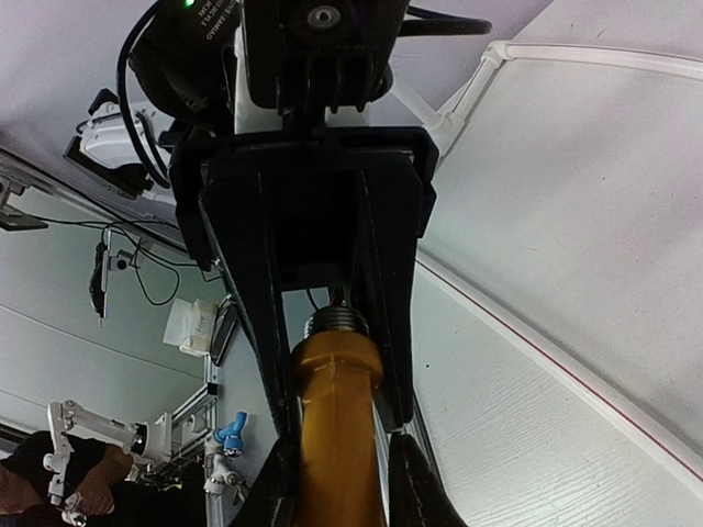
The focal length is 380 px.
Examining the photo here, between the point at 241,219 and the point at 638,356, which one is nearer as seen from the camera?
the point at 241,219

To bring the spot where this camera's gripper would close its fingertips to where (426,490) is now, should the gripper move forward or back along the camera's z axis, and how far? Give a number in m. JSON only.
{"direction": "back", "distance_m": 0.027}

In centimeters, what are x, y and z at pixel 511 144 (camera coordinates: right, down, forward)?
(23.1, -16.7, 47.2)

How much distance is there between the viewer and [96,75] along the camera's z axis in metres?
0.483

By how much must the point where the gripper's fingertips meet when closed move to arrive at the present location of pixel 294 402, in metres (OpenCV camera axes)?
(-0.015, -0.014, 0.002)

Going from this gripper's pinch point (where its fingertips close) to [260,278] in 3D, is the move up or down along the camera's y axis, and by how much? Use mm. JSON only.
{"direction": "up", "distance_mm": 47}

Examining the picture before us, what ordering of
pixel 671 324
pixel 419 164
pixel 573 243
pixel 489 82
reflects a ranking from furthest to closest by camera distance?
pixel 489 82 > pixel 573 243 > pixel 671 324 > pixel 419 164

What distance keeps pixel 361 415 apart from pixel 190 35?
180 millimetres

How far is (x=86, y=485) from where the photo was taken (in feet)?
2.175

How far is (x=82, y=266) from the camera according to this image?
4.357 ft

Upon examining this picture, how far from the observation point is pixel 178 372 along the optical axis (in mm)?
1705

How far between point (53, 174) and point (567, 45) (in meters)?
0.943

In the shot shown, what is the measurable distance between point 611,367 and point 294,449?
32.7cm

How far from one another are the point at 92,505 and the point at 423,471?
0.982 m

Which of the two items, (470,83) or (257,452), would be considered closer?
(470,83)

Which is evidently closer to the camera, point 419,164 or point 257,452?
point 419,164

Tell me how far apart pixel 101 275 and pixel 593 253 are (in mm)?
782

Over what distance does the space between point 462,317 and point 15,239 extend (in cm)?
167.3

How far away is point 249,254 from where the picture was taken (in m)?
0.114

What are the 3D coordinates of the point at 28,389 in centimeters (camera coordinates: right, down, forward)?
(-148.8, 58.7, 128.3)

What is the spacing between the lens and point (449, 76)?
0.611 m

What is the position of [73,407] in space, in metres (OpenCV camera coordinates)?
(-0.740, 0.391, 0.801)

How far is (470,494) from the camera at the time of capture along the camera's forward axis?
1.086 ft

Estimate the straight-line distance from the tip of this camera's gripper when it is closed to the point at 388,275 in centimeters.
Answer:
5.4

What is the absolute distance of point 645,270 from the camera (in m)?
0.284

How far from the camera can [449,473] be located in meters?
0.360

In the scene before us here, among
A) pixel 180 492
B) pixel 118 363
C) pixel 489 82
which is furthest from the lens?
pixel 118 363
